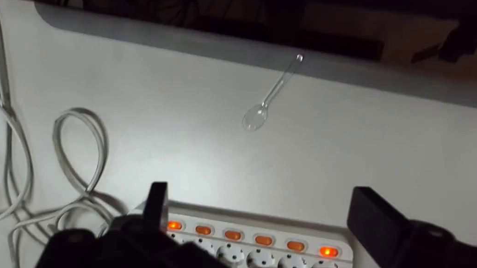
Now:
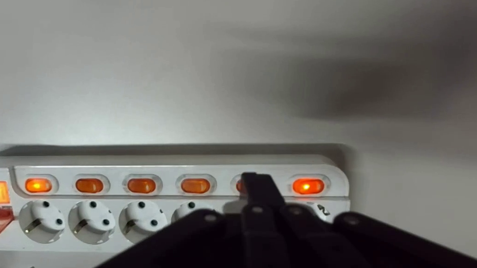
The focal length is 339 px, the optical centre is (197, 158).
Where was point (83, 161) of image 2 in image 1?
[201, 215]
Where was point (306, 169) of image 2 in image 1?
[330, 242]
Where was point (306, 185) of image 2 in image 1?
[328, 251]
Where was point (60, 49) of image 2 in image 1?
[197, 151]
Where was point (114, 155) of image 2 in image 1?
[215, 213]
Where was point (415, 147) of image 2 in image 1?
hidden
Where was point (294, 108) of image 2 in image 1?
[327, 204]
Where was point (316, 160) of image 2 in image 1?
[336, 237]
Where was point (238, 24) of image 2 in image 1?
[299, 153]
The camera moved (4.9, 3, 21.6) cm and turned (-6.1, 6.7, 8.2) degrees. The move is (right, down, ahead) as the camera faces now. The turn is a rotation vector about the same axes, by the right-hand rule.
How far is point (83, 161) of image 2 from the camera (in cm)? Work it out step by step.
In image 1: (201, 215)
Lens distortion: small
Without the rotation = (201, 215) rotated by (6.1, -6.7, -8.2) degrees = (167, 180)
Disparity in x = 167 − 83 = 84 px
Pixels from centre = 167 − 197 = -30 px
Depth = (focal length × move right − pixels from centre × move ahead) ÷ disparity = (339 × 4.9 − (-30) × 21.6) ÷ 84 = (1661.1 − (-648)) ÷ 84 = 2309.1 ÷ 84 = 27.5 cm
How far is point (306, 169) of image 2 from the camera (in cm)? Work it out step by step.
In image 1: (330, 242)
Lens distortion: small
Without the rotation = (330, 242) rotated by (6.1, -6.7, -8.2) degrees = (292, 186)
Disparity in y = 186 − 169 = 17 px
Pixels from centre = 186 − 158 = 28 px
Depth = (focal length × move down − pixels from centre × move ahead) ÷ disparity = (339 × 3 − 28 × 21.6) ÷ 17 = (1017 − 604.8) ÷ 17 = 412.2 ÷ 17 = 24.2 cm
